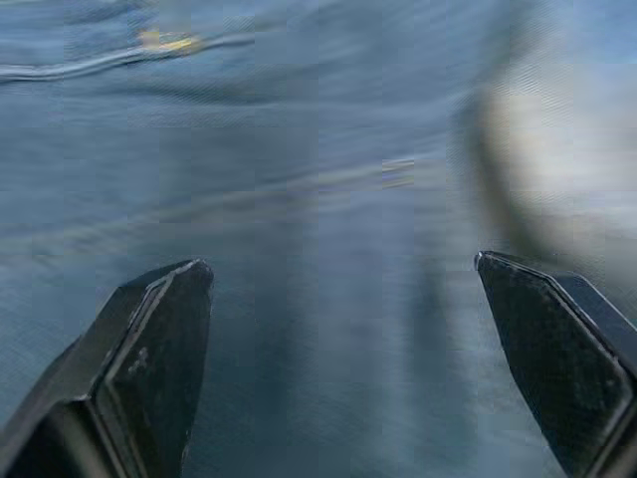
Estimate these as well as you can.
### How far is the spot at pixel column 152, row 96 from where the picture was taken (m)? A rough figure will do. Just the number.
0.14

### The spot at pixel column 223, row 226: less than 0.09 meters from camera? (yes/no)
No

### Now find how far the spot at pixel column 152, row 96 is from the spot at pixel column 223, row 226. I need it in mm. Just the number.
58

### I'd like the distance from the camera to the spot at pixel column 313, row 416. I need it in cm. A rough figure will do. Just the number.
10

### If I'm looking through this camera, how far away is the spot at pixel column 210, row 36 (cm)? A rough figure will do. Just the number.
15

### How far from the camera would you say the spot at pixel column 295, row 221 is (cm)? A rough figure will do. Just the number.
13

